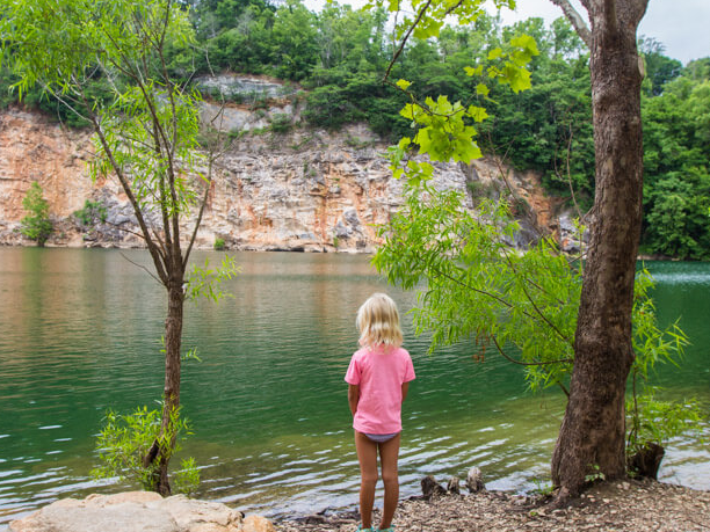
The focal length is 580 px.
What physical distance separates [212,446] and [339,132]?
65.6 meters

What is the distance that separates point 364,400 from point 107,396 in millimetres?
9194

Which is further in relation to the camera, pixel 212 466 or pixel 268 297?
pixel 268 297

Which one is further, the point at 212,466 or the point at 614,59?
the point at 212,466

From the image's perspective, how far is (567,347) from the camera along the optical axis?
6150 mm

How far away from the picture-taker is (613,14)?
4842 millimetres

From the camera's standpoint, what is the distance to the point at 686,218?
63.0 metres

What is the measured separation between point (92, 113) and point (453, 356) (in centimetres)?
1341

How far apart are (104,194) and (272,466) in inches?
2726

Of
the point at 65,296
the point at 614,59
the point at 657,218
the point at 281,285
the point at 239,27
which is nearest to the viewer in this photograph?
the point at 614,59

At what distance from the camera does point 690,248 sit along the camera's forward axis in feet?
210

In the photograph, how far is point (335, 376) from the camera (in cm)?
1411

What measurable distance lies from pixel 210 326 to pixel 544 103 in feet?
187

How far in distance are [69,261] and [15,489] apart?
4371 centimetres

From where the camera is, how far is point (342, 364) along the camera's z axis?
1533cm

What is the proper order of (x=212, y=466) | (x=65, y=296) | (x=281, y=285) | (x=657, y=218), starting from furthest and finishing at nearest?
(x=657, y=218)
(x=281, y=285)
(x=65, y=296)
(x=212, y=466)

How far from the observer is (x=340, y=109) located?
2833 inches

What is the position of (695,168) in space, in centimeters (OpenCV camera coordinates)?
(3757, -1080, 6555)

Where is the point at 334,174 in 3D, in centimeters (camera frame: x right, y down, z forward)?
(-252, -1117, 7014)

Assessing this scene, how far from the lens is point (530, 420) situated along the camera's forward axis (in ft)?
35.3

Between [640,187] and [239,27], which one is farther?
[239,27]

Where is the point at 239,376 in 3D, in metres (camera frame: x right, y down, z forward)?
(-2.82, 2.68, 14.00)

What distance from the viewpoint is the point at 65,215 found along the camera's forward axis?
69366 mm
